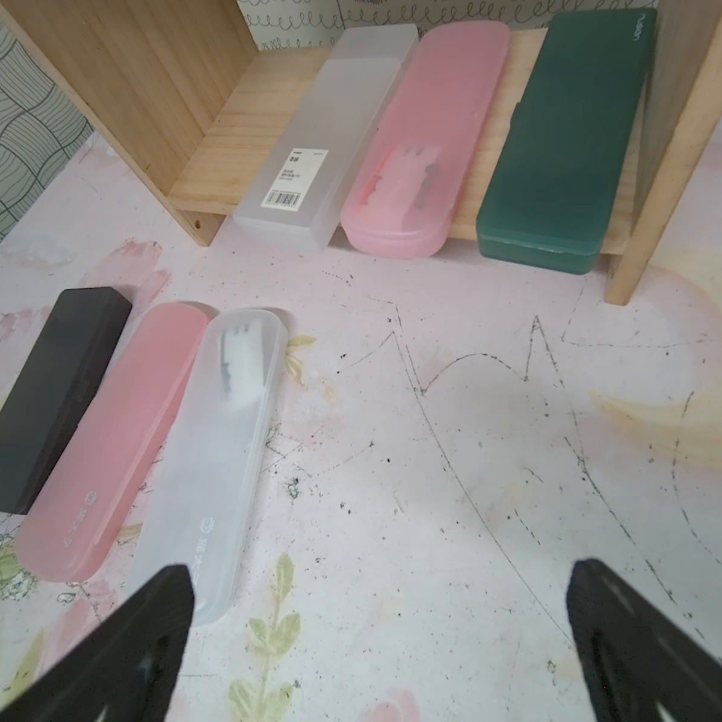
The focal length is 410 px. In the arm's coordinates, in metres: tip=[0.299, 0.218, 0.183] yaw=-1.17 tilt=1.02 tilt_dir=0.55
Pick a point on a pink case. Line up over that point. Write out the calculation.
Pink case: pixel (74, 520)
Spot straight below the gripper: (441, 601)
Error right in the picture ≈ -0.263 m
Error up in the picture ≈ 0.045 m
Picture right, in the arm's axes = (cos(yaw), sin(yaw)) = (cos(-1.17), sin(-1.17)) = (0.390, -0.921)
Picture up, in the arm's axes = (-sin(yaw), cos(yaw)) = (0.921, 0.390)
Move = error right × picture right + error up × picture up = -0.263 × (0.390, -0.921) + 0.045 × (0.921, 0.390) = (-0.061, 0.260) m
New position = tip + move = (0.299, 0.218) + (-0.061, 0.260) = (0.238, 0.478) m
Length of the move = √((-0.061)² + 0.260²) = 0.267 m
Lined up already (within 0.02 m)? 0.267 ≥ 0.02, so no
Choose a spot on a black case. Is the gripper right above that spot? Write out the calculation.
Black case: pixel (70, 354)
Spot straight below the gripper: (441, 601)
Error right in the picture ≈ -0.320 m
Error up in the picture ≈ 0.178 m
Picture right, in the arm's axes = (cos(yaw), sin(yaw)) = (cos(-1.17), sin(-1.17)) = (0.390, -0.921)
Picture up, in the arm's axes = (-sin(yaw), cos(yaw)) = (0.921, 0.390)
Move = error right × picture right + error up × picture up = -0.320 × (0.390, -0.921) + 0.178 × (0.921, 0.390) = (0.039, 0.364) m
New position = tip + move = (0.299, 0.218) + (0.039, 0.364) = (0.338, 0.582) m
Length of the move = √(0.039² + 0.364²) = 0.366 m
Lined up (within 0.02 m)? 0.366 ≥ 0.02, so no
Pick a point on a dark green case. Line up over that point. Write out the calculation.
Dark green case: pixel (544, 216)
Spot straight below the gripper: (441, 601)
Error right in the picture ≈ 0.079 m
Error up in the picture ≈ 0.174 m
Picture right, in the arm's axes = (cos(yaw), sin(yaw)) = (cos(-1.17), sin(-1.17)) = (0.390, -0.921)
Picture up, in the arm's axes = (-sin(yaw), cos(yaw)) = (0.921, 0.390)
Move = error right × picture right + error up × picture up = 0.079 × (0.390, -0.921) + 0.174 × (0.921, 0.390) = (0.191, -0.005) m
New position = tip + move = (0.299, 0.218) + (0.191, -0.005) = (0.490, 0.213) m
Length of the move = √(0.191² + (-0.005)²) = 0.191 m
Lined up already (within 0.02 m)? 0.191 ≥ 0.02, so no
